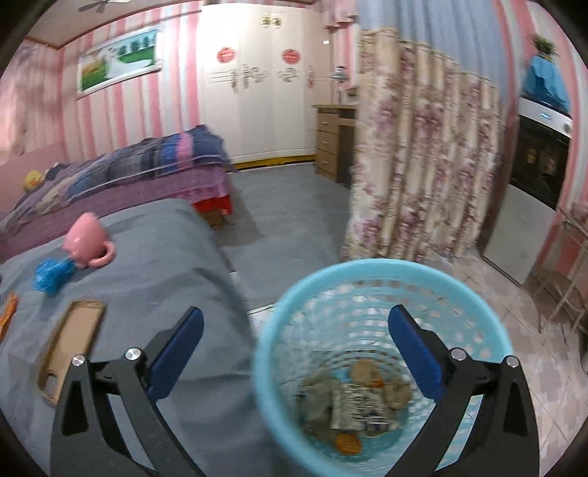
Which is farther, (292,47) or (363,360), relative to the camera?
(292,47)

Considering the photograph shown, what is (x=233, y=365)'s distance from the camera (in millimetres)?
164

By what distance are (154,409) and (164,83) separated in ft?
10.812

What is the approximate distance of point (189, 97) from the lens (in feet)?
7.479

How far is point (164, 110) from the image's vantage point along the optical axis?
2219 millimetres

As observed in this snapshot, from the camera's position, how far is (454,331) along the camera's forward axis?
21.1 centimetres

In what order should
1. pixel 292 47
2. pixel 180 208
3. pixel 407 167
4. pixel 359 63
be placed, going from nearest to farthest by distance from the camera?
pixel 180 208, pixel 359 63, pixel 407 167, pixel 292 47

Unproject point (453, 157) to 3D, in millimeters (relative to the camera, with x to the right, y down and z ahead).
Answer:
(623, -325, 682)

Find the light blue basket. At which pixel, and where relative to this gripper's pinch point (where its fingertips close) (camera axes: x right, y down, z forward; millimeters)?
(382, 273), offset (106, 4, 131)

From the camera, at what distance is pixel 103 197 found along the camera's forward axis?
0.880 metres

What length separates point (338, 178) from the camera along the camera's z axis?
6.670 feet

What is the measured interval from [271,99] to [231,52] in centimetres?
75.6

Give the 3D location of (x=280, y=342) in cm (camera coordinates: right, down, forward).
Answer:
(-1.3, 9.1, 18.9)

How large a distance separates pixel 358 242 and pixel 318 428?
0.641 metres

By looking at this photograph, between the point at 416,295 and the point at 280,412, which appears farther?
the point at 416,295

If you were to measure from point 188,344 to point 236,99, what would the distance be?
2602mm

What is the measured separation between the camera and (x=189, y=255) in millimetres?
284

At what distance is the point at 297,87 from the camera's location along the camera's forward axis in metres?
2.232
